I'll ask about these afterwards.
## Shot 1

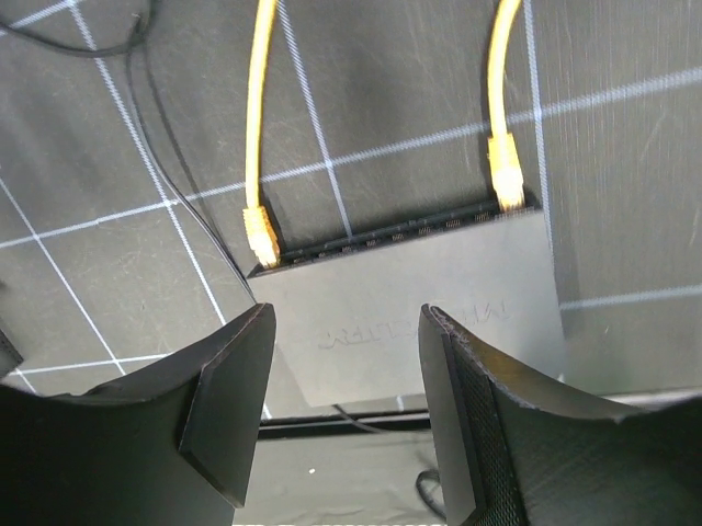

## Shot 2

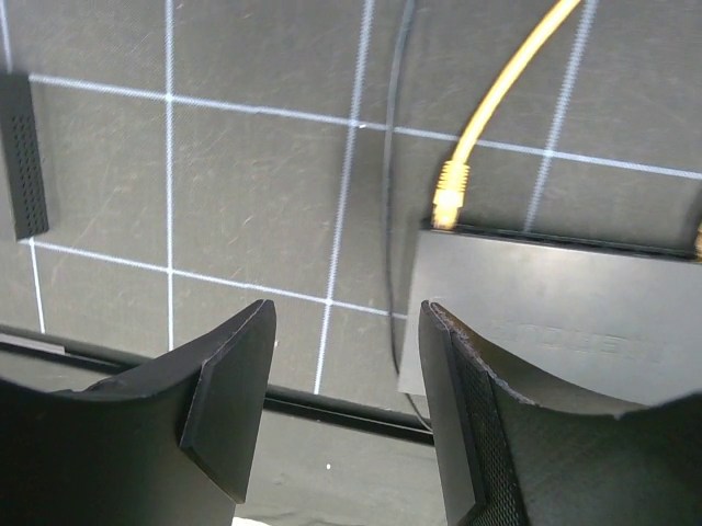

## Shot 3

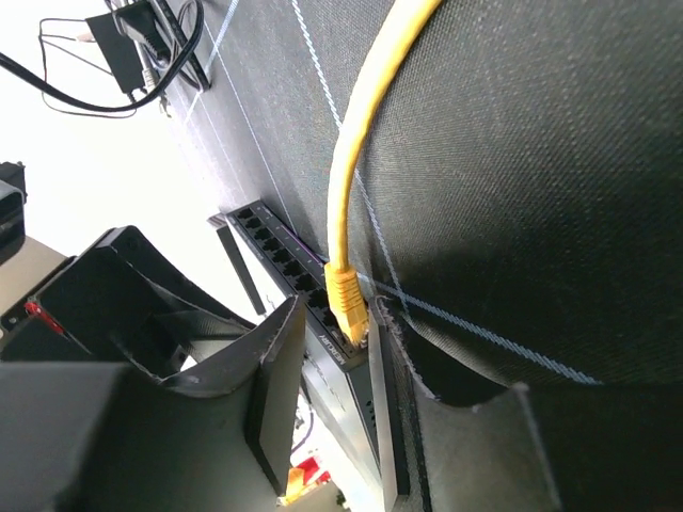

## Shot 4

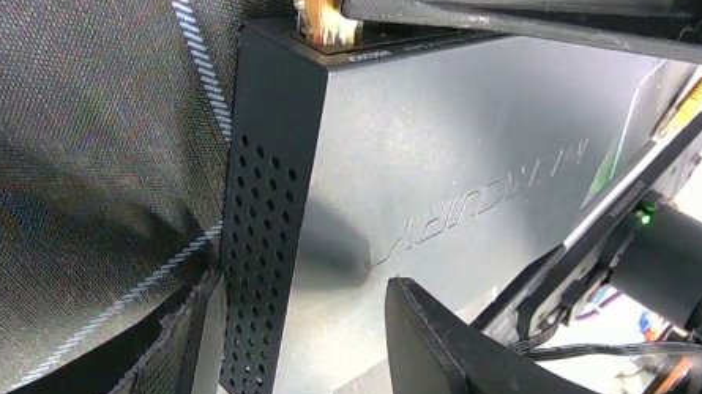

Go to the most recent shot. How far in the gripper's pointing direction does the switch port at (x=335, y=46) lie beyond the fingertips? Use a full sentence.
The approach-axis offset between the TCP and the switch port at (x=335, y=46) is 1.3cm.

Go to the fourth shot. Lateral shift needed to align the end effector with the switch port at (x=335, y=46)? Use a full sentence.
The arm's lateral step to align the jaws with the switch port at (x=335, y=46) is 0.7cm right.

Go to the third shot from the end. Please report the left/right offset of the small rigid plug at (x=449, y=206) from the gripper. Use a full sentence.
The lateral move that lines the hand up with the small rigid plug at (x=449, y=206) is 5.2cm right.

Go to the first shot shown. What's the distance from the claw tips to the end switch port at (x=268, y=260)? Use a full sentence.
The Euclidean distance from the gripper fingertips to the end switch port at (x=268, y=260) is 10.6cm.

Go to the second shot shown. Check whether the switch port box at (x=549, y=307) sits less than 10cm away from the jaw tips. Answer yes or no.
no

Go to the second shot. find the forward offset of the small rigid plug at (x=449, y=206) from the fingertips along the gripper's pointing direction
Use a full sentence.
The gripper's remaining advance to be level with the small rigid plug at (x=449, y=206) is 8.3cm.

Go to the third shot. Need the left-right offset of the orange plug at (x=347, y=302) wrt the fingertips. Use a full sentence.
The lateral offset of the orange plug at (x=347, y=302) from the gripper fingertips is 0.4cm right.

